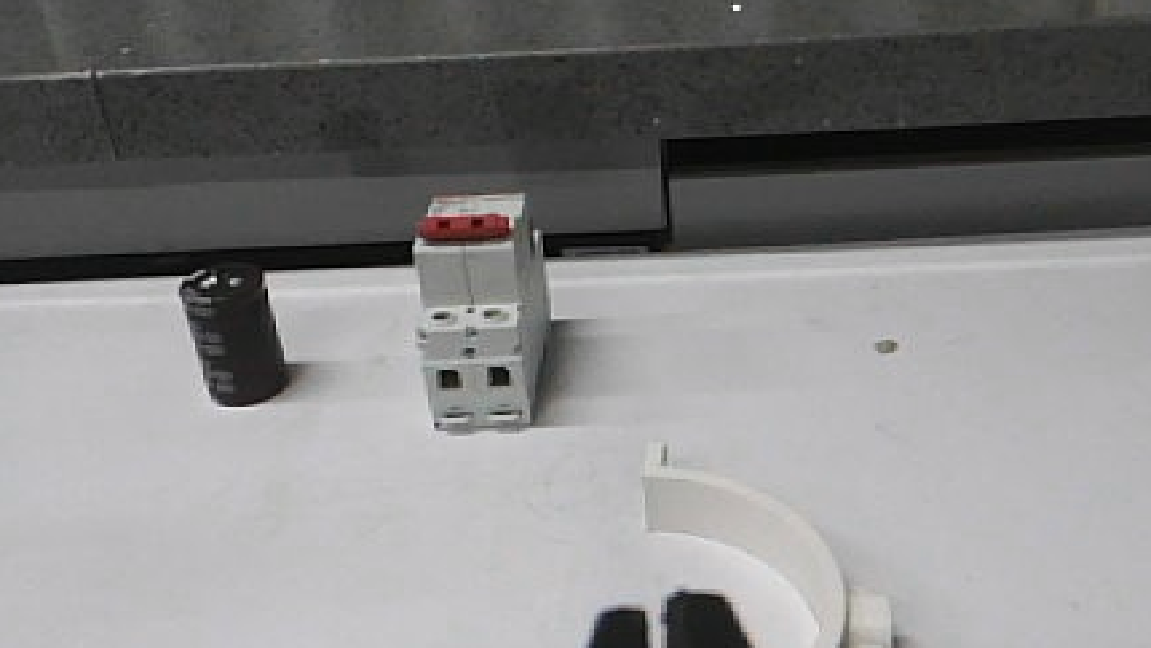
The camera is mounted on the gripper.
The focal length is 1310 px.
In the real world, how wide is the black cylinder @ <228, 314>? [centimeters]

2.8 cm

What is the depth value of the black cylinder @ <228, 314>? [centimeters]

47.0 cm

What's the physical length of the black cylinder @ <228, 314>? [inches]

2.1 in

